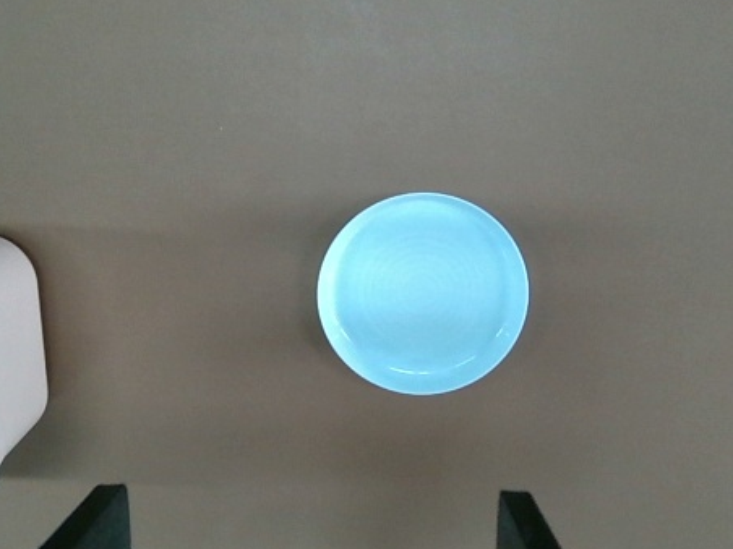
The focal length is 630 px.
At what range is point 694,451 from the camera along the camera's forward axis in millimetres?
595

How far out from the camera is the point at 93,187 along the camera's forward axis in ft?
1.824

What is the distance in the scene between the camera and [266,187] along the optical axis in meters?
0.551

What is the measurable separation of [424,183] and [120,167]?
0.267 metres

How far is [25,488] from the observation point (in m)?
0.634

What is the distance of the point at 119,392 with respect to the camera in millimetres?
604

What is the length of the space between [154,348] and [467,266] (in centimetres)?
30.2

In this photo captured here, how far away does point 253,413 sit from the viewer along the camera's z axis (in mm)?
604

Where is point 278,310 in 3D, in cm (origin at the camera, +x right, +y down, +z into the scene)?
(-8.1, 3.3, 57.8)

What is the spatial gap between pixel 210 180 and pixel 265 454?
0.269 m

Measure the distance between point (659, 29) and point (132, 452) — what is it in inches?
24.13

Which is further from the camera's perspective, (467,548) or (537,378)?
(467,548)

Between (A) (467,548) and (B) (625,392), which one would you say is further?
(A) (467,548)

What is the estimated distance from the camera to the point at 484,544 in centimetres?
62.9

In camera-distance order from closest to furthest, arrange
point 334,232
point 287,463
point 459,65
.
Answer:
point 459,65
point 334,232
point 287,463

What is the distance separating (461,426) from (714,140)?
0.336 m

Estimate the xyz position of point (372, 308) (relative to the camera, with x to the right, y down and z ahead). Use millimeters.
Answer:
(5, 31, 569)

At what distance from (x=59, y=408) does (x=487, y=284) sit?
16.97 inches

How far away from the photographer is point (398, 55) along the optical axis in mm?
520

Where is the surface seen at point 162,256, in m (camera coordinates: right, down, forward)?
(-0.185, -0.016, 0.569)

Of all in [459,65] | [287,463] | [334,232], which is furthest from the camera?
[287,463]

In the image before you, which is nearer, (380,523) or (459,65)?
(459,65)

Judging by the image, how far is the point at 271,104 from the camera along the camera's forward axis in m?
0.533
